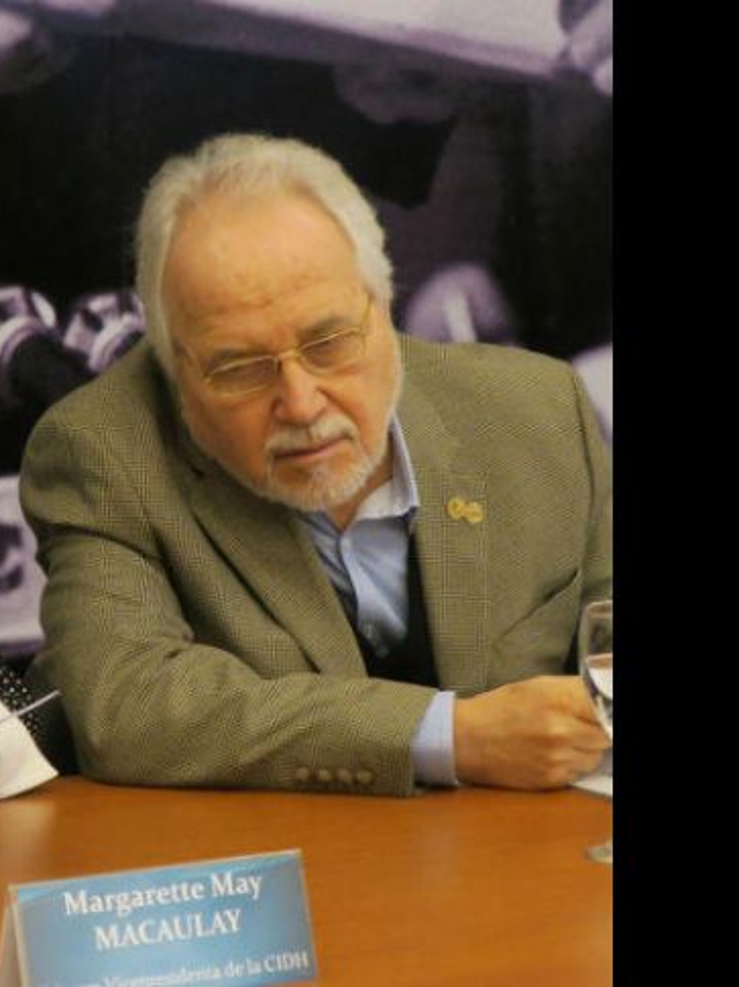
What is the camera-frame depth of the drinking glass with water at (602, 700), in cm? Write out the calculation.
Edges: (596, 601), (594, 860)
True span parallel to the image plane ≈ 15.9 cm
Span in pixels = √((596 - 594)² + (860 - 601)²) = 259 px
Focal length ≈ 5020 px
Depth = focal length · true span / span in pixels = 5020 · 15.9 / 259 = 308.2 cm
